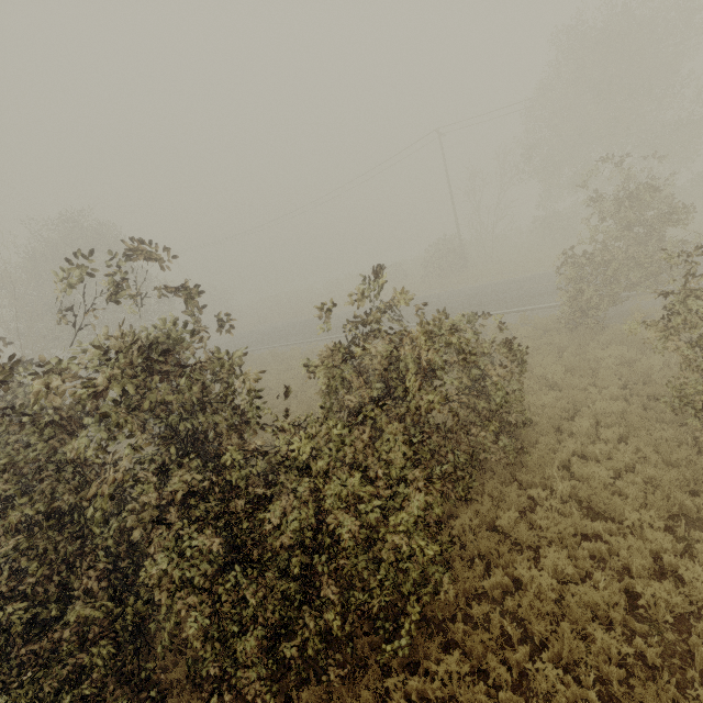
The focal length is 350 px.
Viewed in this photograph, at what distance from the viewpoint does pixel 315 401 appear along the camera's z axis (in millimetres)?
16312

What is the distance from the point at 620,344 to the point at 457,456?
9.95 metres

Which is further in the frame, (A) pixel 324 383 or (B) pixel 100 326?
(B) pixel 100 326

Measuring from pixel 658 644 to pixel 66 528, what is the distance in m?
9.65

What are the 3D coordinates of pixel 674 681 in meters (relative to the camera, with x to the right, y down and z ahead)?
(4.25, 4.34, 4.62)

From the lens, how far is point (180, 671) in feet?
21.5

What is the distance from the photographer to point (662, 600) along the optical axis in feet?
17.4

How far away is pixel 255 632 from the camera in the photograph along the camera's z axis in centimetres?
517

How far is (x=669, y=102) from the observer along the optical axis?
20.2m

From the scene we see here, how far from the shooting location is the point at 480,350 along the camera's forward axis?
872cm

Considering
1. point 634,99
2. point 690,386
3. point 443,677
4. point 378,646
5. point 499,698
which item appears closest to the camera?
point 499,698

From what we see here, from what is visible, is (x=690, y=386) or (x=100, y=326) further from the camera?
(x=100, y=326)

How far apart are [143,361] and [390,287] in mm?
33194

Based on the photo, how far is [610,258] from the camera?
42.0 feet

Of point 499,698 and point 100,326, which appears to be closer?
point 499,698

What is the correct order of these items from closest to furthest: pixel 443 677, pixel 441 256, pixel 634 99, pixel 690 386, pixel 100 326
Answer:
pixel 443 677
pixel 690 386
pixel 634 99
pixel 100 326
pixel 441 256

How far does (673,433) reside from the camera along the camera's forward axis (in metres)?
8.24

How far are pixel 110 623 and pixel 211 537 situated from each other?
252 cm

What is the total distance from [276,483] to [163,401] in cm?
234

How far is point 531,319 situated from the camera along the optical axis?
1614cm

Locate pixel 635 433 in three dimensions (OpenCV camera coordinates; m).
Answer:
(6.99, 2.02, 8.66)

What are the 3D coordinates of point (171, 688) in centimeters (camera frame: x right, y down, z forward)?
(-347, 651, 680)
